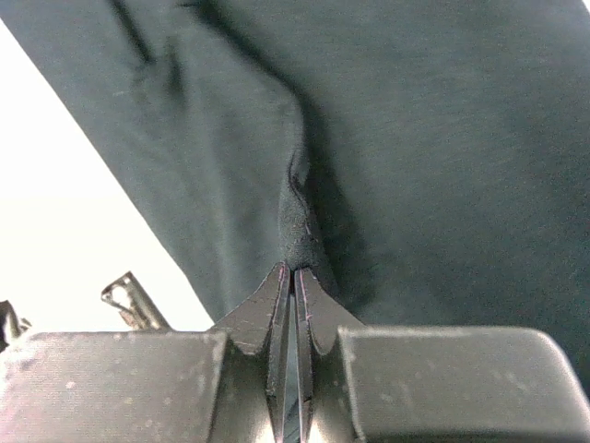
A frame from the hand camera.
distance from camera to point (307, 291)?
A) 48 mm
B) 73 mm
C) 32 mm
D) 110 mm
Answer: D)
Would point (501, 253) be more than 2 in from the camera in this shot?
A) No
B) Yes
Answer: B)
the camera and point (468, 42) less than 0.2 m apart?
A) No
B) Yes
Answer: B)
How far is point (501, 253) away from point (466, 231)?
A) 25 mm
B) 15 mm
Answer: B)
